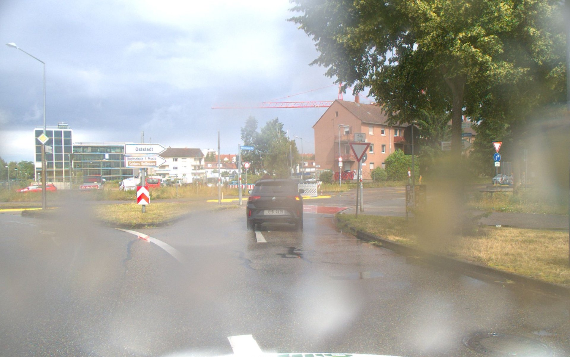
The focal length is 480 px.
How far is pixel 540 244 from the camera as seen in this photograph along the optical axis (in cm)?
995

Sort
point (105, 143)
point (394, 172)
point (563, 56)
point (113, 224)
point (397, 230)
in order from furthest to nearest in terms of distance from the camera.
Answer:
point (394, 172), point (105, 143), point (113, 224), point (397, 230), point (563, 56)

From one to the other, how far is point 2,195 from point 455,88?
44257 mm

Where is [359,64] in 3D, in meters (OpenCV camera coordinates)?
(2.01, -3.04, 13.77)

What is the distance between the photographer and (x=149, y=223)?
53.6 ft

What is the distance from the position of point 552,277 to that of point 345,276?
2.97 m

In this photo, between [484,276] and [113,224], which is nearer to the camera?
[484,276]

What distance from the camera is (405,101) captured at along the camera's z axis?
15.5m

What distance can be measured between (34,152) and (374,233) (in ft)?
64.5

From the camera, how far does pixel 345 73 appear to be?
1387 cm

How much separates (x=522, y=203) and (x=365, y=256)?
508 inches

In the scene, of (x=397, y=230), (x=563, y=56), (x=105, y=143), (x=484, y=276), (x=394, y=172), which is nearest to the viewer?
(x=484, y=276)

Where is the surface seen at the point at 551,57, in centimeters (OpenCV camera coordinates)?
(553, -237, 1012)

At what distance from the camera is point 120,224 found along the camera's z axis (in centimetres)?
1648

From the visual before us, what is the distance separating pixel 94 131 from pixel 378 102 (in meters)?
11.8

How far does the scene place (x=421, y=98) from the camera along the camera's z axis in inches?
598

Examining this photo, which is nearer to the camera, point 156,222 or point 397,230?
point 397,230

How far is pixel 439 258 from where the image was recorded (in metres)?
9.10

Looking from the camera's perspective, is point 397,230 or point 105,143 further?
point 105,143

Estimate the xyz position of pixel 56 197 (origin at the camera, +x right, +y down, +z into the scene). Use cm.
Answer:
(-2085, 186, 4284)

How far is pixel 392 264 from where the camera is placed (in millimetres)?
8593

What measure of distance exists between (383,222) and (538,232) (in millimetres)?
5073

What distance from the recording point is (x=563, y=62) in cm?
1011
